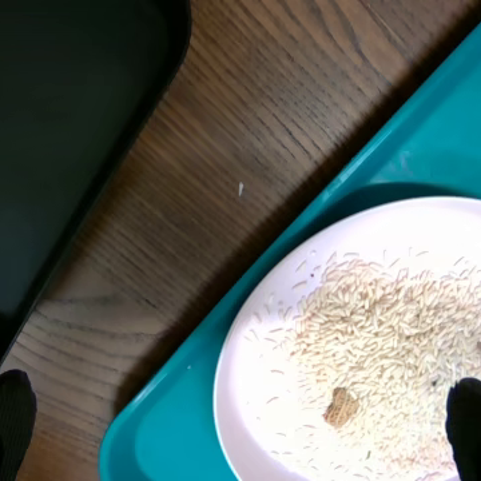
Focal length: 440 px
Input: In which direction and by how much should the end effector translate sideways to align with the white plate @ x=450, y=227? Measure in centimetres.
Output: Looks like 9.4 cm to the right.
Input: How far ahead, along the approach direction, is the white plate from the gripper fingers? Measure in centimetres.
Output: 10.6 cm or so.
